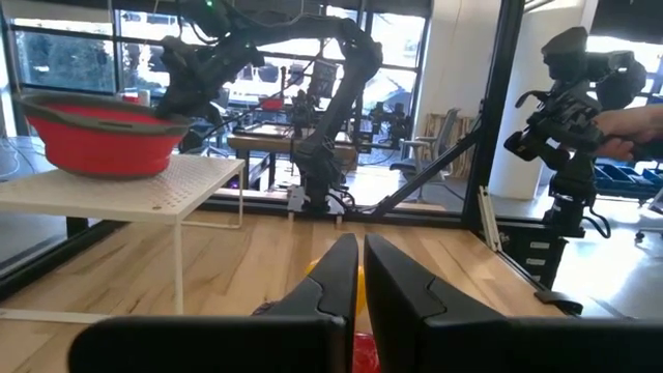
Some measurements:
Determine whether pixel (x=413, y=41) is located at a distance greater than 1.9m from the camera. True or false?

true

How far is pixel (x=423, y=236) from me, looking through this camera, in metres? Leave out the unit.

0.714

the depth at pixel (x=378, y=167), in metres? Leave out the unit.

3.372

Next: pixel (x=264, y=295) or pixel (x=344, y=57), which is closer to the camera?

pixel (x=264, y=295)

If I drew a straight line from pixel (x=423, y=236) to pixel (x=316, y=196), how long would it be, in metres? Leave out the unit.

0.246

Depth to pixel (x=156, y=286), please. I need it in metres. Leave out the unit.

0.444

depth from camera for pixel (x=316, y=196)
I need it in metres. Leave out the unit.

0.751

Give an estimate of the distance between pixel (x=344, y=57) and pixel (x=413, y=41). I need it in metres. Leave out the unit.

3.667

